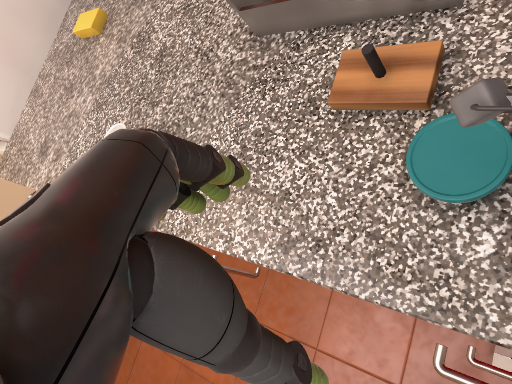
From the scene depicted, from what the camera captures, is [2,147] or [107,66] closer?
[107,66]

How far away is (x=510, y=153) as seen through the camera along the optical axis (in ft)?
1.229

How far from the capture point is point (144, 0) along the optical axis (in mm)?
1051

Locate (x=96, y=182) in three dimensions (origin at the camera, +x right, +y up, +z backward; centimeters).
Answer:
(-4.3, 0.3, -10.1)

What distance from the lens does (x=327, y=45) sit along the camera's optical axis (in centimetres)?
61.3

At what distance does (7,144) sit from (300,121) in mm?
1177

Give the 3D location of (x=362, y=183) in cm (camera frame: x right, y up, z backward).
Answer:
(14.3, 1.1, -50.1)

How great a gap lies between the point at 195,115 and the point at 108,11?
26.72 inches

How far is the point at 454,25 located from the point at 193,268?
21.46 inches

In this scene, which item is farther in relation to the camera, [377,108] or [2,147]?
[2,147]

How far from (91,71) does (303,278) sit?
93.9 cm

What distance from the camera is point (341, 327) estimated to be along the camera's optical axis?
1328 millimetres

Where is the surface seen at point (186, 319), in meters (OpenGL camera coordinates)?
(-0.018, -0.034, -0.099)

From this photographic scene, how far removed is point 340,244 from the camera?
0.491 meters

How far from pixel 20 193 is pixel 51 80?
777 millimetres

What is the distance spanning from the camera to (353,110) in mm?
545

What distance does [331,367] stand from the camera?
4.277 ft

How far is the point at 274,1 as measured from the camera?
0.616 meters

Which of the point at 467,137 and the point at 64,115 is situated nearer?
the point at 467,137

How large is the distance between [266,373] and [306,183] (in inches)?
17.12

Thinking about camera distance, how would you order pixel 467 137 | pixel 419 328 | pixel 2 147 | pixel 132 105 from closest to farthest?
pixel 467 137 → pixel 132 105 → pixel 419 328 → pixel 2 147

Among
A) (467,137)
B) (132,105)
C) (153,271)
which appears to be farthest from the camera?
(132,105)

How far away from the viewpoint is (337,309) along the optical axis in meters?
1.356
